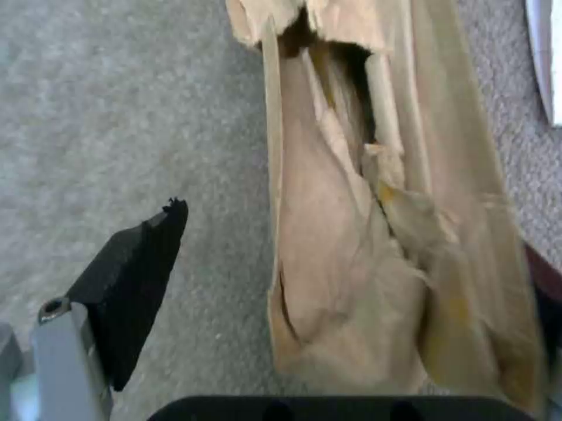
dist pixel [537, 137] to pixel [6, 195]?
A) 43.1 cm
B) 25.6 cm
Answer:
B
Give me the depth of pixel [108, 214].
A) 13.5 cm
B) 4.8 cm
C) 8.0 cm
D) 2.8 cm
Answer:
A
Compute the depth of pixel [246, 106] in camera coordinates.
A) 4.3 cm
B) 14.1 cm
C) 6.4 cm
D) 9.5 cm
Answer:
B
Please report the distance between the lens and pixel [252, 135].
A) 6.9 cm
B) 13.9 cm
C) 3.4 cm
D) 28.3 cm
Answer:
B
